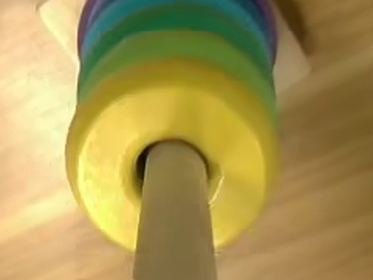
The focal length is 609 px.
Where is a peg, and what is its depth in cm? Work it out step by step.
Position in the image: (175, 252)
Endpoints: (136, 242), (212, 242)
Apparent size = 212 - 136 = 76 px
Real size ≈ 1.3 cm
Distance = focal length × real size / apparent size = 609 × 1.3 / 76 = 10.4 cm
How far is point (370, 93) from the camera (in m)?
0.28
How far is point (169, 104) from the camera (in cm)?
13.6
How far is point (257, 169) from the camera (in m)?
0.14
